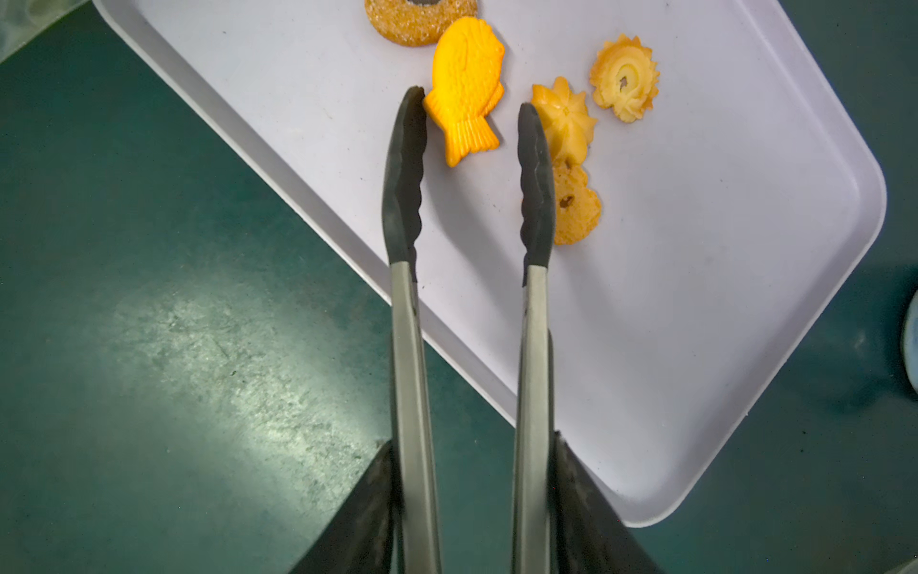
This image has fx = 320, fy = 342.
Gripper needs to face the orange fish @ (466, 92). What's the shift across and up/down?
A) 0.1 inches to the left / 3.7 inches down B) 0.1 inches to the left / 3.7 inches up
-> B
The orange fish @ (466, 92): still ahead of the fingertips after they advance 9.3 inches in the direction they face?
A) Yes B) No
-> B
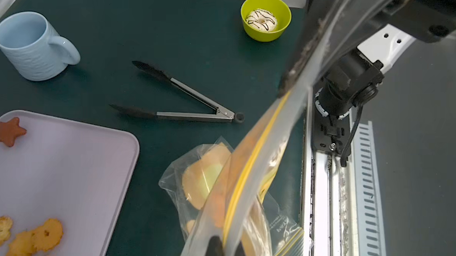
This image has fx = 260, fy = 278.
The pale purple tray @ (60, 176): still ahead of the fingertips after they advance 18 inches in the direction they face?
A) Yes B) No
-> B
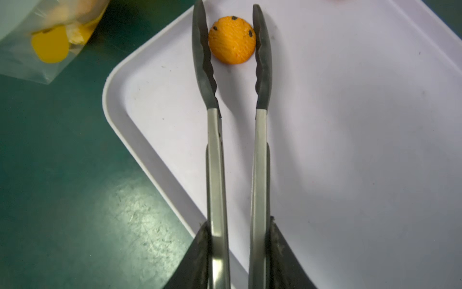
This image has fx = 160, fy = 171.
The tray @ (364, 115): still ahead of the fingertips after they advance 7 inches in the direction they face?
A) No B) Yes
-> A
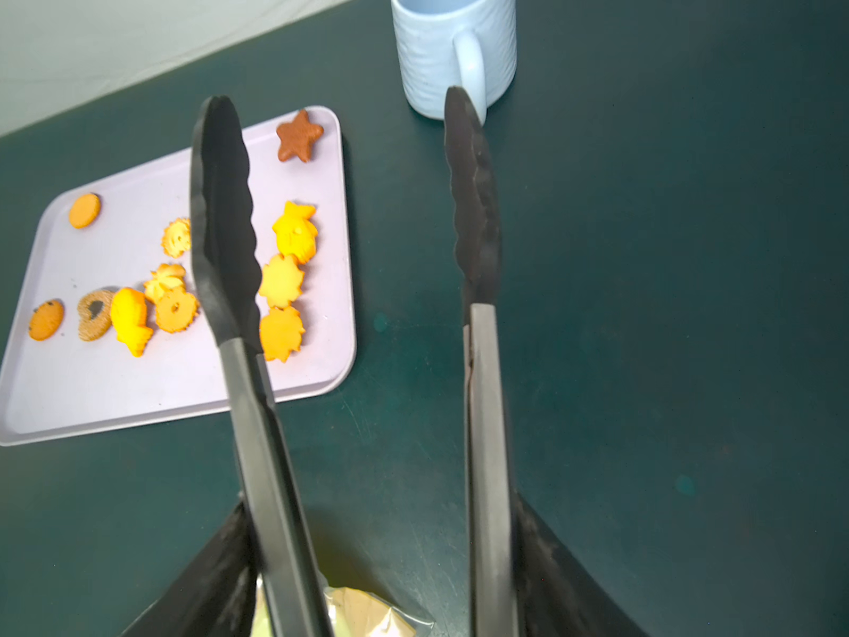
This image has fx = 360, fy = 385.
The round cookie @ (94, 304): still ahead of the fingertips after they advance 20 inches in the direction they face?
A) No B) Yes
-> A
